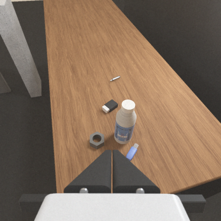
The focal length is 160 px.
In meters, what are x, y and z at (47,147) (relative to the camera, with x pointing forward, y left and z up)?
(1.382, 0.543, -0.315)

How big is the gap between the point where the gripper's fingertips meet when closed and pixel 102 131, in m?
0.317

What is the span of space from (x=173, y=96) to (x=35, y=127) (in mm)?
1335

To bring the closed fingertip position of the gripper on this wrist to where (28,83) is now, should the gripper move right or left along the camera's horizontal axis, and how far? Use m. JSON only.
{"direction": "left", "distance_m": 0.827}

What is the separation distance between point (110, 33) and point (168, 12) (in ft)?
1.221

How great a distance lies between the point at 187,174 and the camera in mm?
397

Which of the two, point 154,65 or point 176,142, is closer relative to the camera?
point 176,142

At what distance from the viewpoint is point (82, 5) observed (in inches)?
45.13

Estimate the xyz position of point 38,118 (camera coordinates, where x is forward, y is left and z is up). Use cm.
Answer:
(157.6, 70.8, -7.6)

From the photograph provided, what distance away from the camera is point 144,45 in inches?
31.57

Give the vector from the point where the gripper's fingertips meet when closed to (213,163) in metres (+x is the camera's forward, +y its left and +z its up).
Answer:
(0.264, -0.266, -0.097)

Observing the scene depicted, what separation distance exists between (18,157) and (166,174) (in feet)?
4.263

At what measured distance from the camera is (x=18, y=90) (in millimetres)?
1814

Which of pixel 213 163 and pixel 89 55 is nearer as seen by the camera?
pixel 213 163

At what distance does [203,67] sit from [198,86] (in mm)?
102

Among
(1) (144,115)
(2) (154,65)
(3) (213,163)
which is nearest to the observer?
(3) (213,163)

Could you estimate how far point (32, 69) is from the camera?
1.604 m

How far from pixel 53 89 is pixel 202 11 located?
72.7 cm

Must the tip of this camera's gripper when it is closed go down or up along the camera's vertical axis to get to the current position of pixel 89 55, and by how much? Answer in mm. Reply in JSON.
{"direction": "up", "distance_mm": 290}

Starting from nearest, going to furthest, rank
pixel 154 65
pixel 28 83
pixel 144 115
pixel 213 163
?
pixel 213 163 → pixel 144 115 → pixel 154 65 → pixel 28 83

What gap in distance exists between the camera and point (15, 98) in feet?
5.703

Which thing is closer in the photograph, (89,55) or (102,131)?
(102,131)

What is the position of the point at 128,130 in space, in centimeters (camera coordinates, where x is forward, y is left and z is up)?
(39.3, -4.4, -4.9)

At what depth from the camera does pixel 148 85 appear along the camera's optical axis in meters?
0.607

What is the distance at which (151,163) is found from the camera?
413 millimetres

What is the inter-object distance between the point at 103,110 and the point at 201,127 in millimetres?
310

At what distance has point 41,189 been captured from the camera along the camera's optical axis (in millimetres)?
1163
